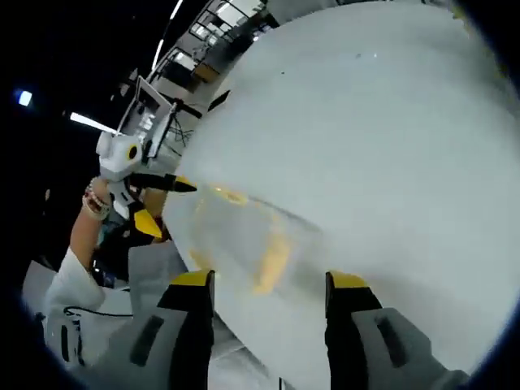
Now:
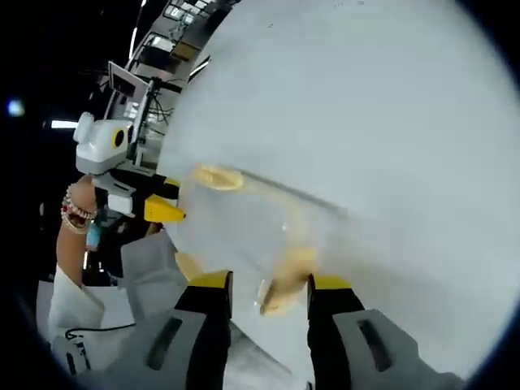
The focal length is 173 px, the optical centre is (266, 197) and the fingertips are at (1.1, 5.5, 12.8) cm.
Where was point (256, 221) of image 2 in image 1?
[252, 232]
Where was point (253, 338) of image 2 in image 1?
[240, 338]
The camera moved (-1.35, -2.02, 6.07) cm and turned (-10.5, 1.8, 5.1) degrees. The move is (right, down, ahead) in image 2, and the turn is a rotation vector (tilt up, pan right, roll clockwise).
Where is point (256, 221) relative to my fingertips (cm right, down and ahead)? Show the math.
Match in image 1: (252, 232)
Lens distortion: too large to triangulate
Estimated depth ≈ 21.8 cm
Right of the camera = (x − centre x) × depth / focal length = (256 − 266) × 21.8 / 173 = -1.3 cm
Down from the camera = (y − centre y) × depth / focal length = (221 − 197) × 21.8 / 173 = 3.0 cm
Offset = (right, down, depth) − fingertips = (-1.3, 3.0, 21.8) − (1.1, 5.5, 12.8) = (-2.4, -2.5, 9.0) cm
Between the fingers? no
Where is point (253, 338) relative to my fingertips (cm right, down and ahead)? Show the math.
Match in image 1: (240, 338)
Lens distortion: large, but it mostly cancels out here
With the camera's turn undone = (240, 338) rotated by (10.5, -1.8, -5.1) degrees = (248, 294)
Parallax in y = 294 − 338 = -44 px
Pixels from centre = 294 − 197 = 97 px
Depth = (focal length × move down − pixels from centre × move ahead) / parallax = (173 × (-2.02) − 97 × 6.07) / (-44) = (-349.46 − 588.79) / (-44) = -938.25 / (-44) = 21.3 cm
Right of the camera ≈ -2.2 cm
Down from the camera ≈ 23.2 cm
Offset = (right, down, depth) − fingertips = (-2.2, 23.2, 21.3) − (1.1, 5.5, 12.8) = (-3.3, 17.7, 8.5) cm
Between the fingers? no
